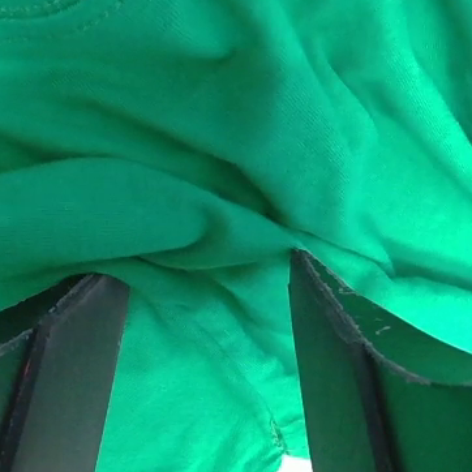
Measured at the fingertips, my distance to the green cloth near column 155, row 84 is 5.2 cm.
